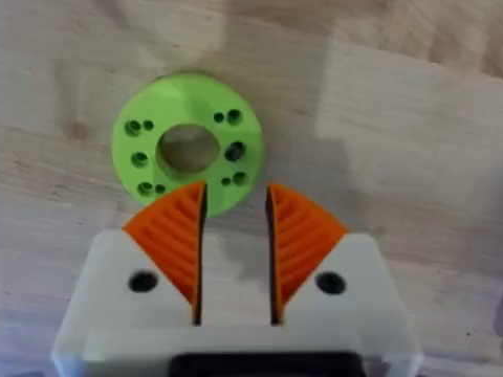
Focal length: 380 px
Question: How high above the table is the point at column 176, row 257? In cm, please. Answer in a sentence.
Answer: It's 13.8 centimeters up.

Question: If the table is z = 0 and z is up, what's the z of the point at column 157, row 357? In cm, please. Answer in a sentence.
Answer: It's 17.8 centimeters up.

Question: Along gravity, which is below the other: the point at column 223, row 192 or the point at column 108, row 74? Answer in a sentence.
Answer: It's the point at column 108, row 74.

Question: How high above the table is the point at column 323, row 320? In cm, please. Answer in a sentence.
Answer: It's 17.0 centimeters up.

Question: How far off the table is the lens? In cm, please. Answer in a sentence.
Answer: The camera is at 24.3 centimeters.

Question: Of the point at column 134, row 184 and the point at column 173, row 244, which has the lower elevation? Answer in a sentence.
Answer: It's the point at column 134, row 184.

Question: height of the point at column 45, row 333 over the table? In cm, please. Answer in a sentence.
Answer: It's 0.0 centimeters up.

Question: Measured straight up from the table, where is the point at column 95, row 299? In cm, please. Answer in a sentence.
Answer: It's 15.7 centimeters up.

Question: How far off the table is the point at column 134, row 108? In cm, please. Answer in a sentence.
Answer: Its height is 2.1 centimeters.

